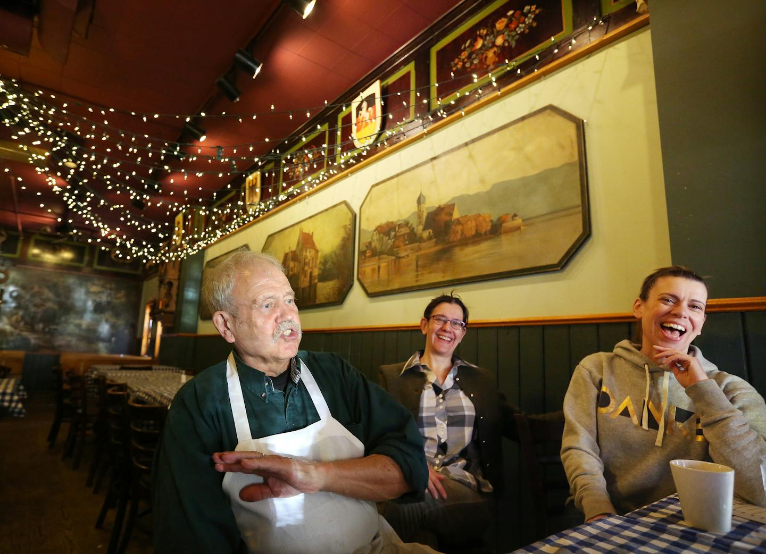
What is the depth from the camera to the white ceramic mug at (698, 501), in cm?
78.4
